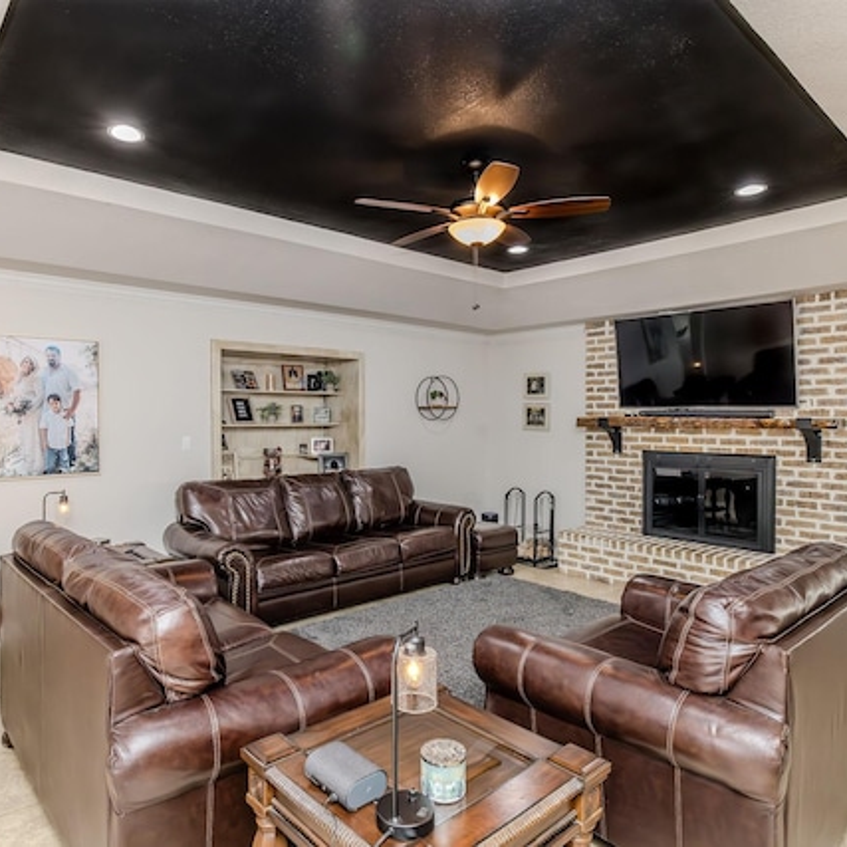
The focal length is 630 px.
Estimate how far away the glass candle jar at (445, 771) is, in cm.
147.2
